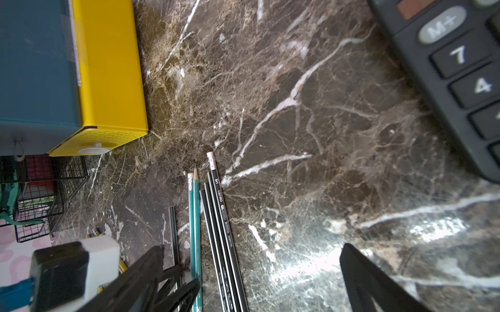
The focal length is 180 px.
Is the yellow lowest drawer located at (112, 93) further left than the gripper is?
yes
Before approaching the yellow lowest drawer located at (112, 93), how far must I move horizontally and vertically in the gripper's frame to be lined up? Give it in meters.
left by 0.173 meters / up by 0.056 meters
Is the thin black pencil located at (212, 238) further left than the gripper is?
yes
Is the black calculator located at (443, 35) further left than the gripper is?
no
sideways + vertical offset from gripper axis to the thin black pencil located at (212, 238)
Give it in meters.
left by 0.042 meters / down by 0.082 meters
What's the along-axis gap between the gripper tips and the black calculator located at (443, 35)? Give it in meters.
around 0.042 meters
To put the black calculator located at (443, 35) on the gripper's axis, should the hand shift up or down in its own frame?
up
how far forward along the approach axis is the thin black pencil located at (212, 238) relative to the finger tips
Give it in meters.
around 0.078 meters
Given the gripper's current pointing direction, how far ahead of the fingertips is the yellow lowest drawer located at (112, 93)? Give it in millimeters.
around 166 millimeters
